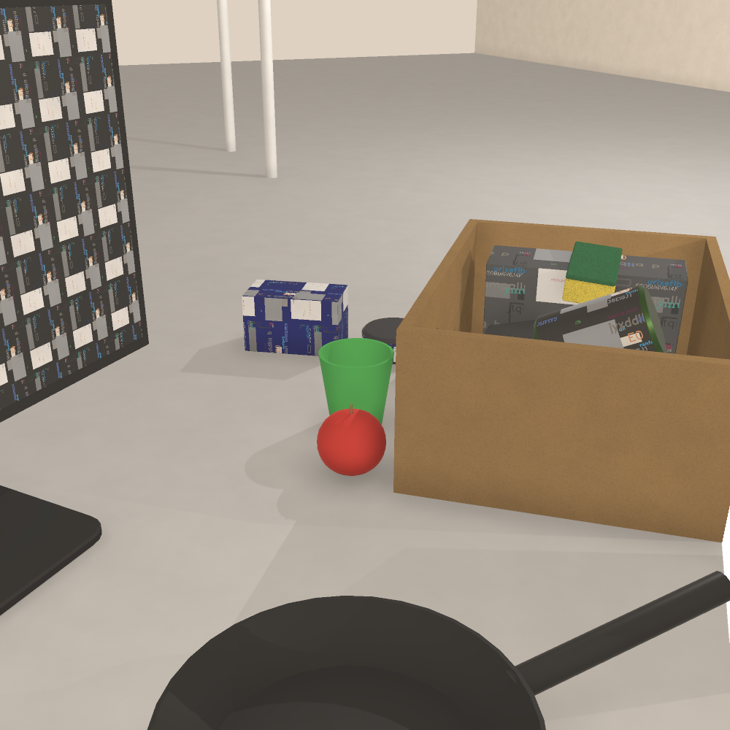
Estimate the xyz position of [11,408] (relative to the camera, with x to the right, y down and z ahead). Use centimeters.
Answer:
(-30.7, 3.8, 75.4)

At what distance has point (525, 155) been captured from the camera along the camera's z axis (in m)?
2.410

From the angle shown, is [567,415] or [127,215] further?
[127,215]

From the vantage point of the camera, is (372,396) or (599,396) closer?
(599,396)

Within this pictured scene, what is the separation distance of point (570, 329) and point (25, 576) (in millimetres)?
530

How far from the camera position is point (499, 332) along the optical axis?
1.022 metres

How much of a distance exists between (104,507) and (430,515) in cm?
30.6

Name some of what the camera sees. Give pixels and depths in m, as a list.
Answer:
- sponge [591, 272]: 0.977 m
- box [293, 316]: 1.125 m

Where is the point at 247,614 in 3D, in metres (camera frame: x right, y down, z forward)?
(-0.092, 0.196, 0.682)

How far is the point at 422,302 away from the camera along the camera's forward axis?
0.837m

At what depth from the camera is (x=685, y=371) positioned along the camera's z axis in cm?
71.6

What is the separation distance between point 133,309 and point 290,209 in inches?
40.24

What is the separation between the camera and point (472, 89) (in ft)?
12.476

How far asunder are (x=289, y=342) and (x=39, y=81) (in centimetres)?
50.2

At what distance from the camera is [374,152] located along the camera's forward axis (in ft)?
8.023

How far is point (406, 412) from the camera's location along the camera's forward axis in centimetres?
80.3

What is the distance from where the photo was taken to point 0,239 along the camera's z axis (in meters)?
0.709

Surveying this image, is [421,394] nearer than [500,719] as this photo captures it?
No
